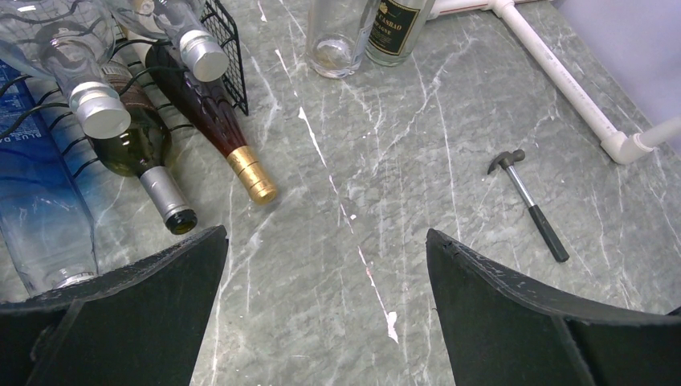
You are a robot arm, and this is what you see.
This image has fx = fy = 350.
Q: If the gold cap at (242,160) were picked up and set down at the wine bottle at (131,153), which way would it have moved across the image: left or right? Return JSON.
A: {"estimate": "left"}
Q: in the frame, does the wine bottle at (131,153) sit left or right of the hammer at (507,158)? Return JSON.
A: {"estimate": "left"}
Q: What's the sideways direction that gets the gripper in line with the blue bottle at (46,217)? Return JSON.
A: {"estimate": "left"}
